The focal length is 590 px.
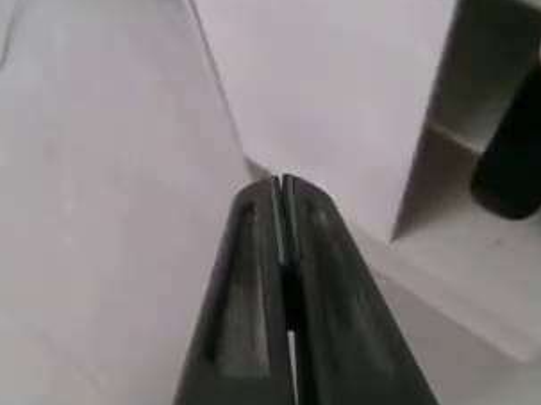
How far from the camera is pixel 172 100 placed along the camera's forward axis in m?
1.207

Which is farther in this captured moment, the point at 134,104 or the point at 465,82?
the point at 134,104

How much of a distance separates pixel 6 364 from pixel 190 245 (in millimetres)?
436

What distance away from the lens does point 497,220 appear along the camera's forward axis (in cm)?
88.1

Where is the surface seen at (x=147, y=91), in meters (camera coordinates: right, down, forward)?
(-0.264, -0.234, 1.225)

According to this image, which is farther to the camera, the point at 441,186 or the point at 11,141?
the point at 11,141

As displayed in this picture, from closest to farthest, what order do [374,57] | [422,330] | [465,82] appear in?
[374,57]
[465,82]
[422,330]

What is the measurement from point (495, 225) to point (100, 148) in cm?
77.5

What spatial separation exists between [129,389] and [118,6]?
826 millimetres

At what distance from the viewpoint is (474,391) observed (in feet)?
3.091

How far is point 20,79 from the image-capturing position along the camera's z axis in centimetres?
129.5

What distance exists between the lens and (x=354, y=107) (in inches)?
21.84

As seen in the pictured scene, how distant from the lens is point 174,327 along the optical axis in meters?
1.067

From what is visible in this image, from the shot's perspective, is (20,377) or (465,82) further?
(20,377)

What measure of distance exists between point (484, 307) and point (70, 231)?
0.787 m

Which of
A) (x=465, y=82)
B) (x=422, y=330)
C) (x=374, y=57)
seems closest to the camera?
(x=374, y=57)

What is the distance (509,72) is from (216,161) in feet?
1.949

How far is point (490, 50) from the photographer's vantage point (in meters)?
0.728

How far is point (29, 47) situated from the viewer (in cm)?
131.7

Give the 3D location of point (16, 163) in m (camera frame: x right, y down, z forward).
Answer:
(-0.552, -0.086, 1.233)

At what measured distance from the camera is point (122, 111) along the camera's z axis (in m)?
1.222

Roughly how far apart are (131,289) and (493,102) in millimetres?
724

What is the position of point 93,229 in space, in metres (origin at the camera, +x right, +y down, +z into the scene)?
(-0.360, 0.053, 1.154)
